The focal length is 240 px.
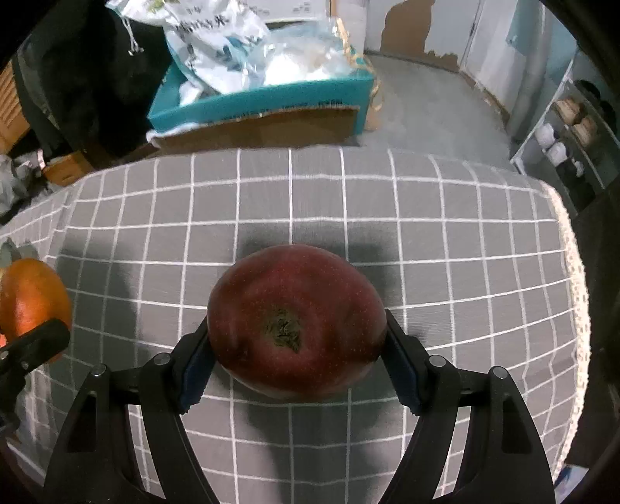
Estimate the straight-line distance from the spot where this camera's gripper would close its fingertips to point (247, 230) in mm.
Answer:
77

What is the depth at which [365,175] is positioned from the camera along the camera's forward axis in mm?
170

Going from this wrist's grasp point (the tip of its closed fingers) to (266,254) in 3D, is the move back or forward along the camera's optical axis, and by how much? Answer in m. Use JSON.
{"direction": "back", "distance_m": 0.038}

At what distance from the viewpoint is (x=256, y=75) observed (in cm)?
29.8

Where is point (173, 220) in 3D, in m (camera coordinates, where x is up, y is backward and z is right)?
(0.025, -0.176, -0.103)

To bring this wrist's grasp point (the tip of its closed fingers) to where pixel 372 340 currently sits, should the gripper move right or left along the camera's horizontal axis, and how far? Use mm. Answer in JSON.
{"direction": "right", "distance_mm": 26}

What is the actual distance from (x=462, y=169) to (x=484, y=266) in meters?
0.085

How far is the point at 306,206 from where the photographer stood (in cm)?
17.1

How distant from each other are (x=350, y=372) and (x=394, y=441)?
10.9 centimetres

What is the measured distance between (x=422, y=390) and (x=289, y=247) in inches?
2.89

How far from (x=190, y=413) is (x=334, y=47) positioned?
44.8 centimetres

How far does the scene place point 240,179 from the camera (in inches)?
6.87

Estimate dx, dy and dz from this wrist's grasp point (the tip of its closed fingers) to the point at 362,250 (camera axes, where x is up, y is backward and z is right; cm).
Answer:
(3.7, -3.6, 4.3)

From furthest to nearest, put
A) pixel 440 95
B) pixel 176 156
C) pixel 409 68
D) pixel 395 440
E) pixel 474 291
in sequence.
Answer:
pixel 409 68
pixel 440 95
pixel 176 156
pixel 474 291
pixel 395 440

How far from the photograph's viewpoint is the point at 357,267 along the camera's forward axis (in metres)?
0.163

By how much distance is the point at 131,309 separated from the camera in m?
0.154

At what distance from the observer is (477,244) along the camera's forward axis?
15.8cm

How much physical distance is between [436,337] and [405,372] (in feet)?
0.313

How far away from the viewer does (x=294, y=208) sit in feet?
0.562

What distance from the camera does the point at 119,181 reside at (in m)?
0.182

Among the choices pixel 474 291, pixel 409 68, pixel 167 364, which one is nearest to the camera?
pixel 167 364

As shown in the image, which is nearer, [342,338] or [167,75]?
[342,338]

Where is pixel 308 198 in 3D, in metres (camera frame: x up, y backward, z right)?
(0.038, -0.171, 0.006)

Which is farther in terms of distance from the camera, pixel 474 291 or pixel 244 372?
pixel 474 291

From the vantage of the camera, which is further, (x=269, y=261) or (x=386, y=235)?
(x=386, y=235)

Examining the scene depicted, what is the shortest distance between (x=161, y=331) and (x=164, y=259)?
5.7cm

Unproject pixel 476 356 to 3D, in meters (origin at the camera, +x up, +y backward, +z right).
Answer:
(-0.081, -0.132, 0.135)
